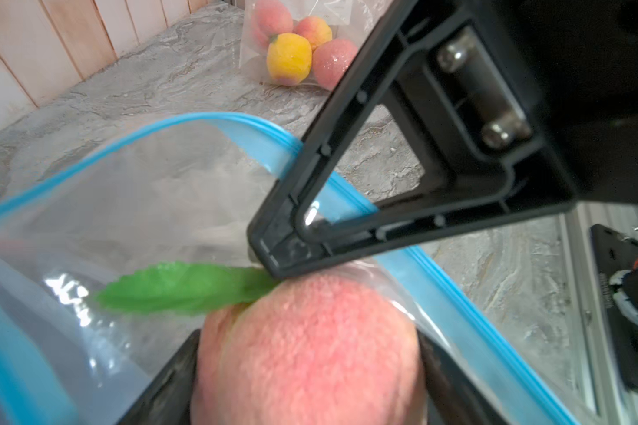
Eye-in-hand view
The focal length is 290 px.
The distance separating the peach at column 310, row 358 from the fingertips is 3.2 cm.
